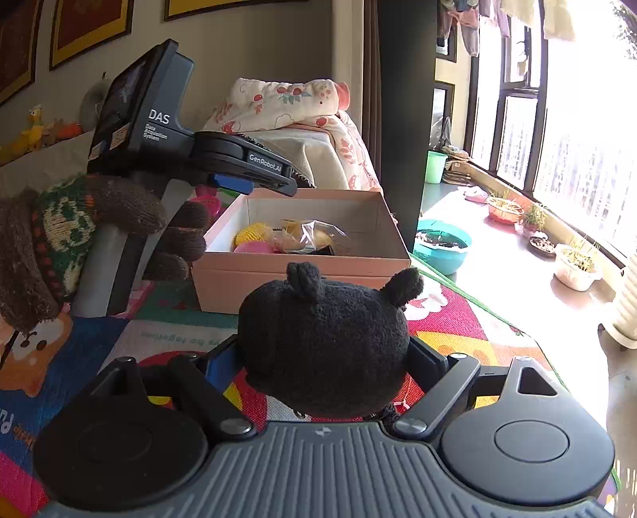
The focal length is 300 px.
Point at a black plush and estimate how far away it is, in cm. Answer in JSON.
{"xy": [321, 346], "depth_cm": 9.4}
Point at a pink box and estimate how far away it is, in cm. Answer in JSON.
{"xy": [224, 275], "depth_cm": 25.7}
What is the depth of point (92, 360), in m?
0.21
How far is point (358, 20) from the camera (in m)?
0.64
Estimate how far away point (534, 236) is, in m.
1.71
